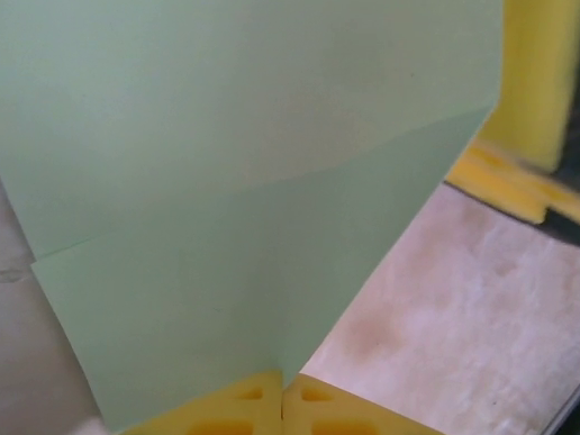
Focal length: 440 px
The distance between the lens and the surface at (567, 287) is 265 millimetres.
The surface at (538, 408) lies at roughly 271 millimetres from the camera.
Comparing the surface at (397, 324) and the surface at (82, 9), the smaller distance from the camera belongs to the surface at (82, 9).
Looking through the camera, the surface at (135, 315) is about 93 millimetres away.
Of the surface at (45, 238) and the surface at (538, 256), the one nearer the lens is the surface at (45, 238).
